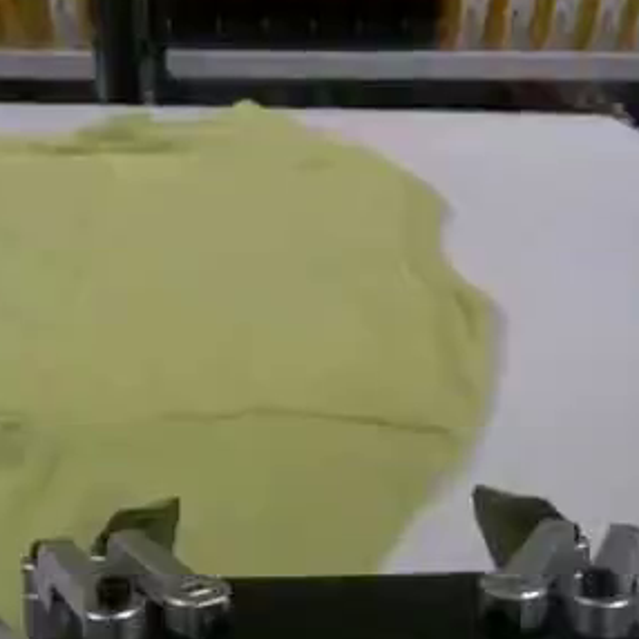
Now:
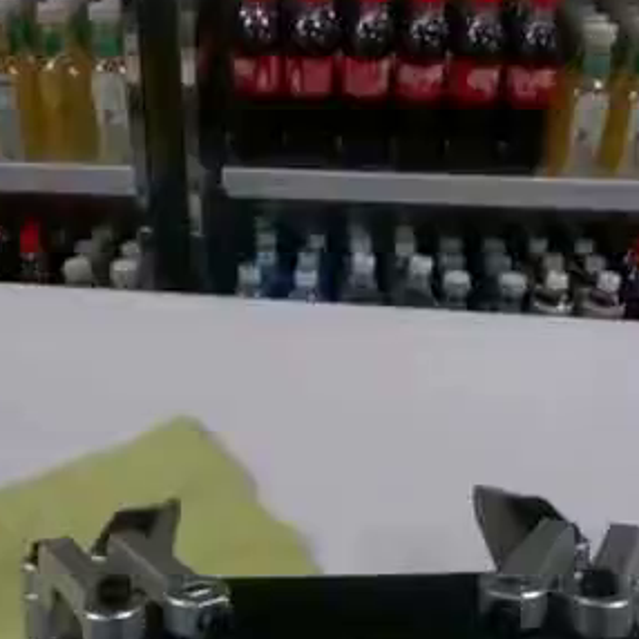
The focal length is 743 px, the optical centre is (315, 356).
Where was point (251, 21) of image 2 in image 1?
out of view
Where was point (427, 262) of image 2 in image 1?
hidden
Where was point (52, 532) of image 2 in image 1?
[134, 214]
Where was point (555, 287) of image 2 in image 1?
hidden
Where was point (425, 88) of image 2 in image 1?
out of view
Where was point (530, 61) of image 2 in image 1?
out of view
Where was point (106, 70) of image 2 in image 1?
out of view
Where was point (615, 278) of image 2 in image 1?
hidden
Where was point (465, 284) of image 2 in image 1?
hidden
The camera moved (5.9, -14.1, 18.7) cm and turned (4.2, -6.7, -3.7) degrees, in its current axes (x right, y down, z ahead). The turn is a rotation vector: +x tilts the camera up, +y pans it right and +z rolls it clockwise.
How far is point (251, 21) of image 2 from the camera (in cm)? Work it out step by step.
Same point in image 1: out of view, so can't triangulate
Estimated depth ≈ 92.6 cm
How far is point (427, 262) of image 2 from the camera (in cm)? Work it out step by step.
Same point in image 1: hidden, so can't triangulate
Estimated depth ≈ 106.5 cm
